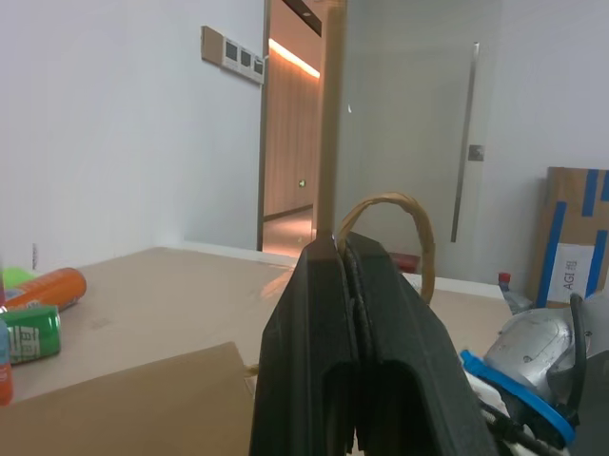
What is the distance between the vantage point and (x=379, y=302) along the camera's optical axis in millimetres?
64

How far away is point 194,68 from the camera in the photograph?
958 mm

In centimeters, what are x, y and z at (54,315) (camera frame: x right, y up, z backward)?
(-27.9, -9.9, -41.6)

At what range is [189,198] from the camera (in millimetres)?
1014

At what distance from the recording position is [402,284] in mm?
69

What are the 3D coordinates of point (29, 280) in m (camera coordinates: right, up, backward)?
(-0.372, -0.072, -0.505)

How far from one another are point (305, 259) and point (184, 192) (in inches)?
38.06

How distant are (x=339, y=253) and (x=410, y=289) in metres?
0.018

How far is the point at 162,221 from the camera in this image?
0.931 metres

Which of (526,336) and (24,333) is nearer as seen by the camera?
(526,336)

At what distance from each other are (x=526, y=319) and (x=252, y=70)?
1.095 meters

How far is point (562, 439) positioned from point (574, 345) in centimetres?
6.0

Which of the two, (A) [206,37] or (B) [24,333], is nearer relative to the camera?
(B) [24,333]

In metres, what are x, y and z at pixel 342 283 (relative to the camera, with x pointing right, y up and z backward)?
(0.007, -0.010, -0.070)

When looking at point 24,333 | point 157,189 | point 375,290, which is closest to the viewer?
point 375,290

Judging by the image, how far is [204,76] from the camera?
995mm

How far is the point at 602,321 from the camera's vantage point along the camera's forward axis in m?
0.241

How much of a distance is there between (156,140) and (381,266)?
2.995 ft

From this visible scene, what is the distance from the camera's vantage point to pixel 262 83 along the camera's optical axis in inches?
49.38

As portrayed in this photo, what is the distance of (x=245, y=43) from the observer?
3.692 feet

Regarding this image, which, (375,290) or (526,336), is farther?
(526,336)

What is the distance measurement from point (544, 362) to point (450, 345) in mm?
237

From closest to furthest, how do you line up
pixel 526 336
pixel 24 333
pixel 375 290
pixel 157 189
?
1. pixel 375 290
2. pixel 526 336
3. pixel 24 333
4. pixel 157 189
